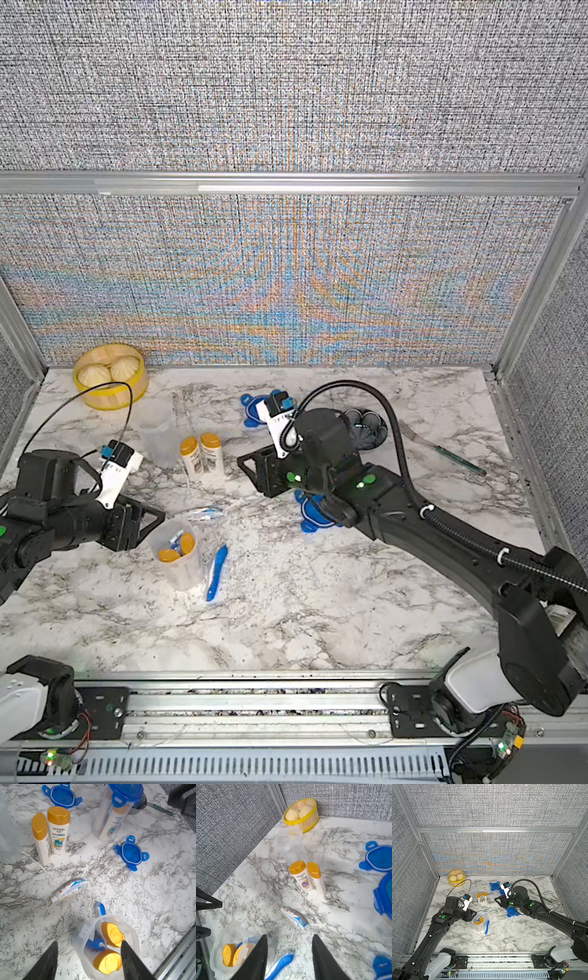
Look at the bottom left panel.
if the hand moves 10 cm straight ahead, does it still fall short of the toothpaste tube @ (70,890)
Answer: Yes.
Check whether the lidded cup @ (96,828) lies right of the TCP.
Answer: Yes.
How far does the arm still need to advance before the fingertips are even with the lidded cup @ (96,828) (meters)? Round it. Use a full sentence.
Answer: Measured along the approach axis, the fingertips are short of the lidded cup @ (96,828) by 0.30 m.
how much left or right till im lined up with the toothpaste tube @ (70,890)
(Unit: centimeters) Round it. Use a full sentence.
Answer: The arm's lateral step to align the jaws with the toothpaste tube @ (70,890) is 4 cm left.
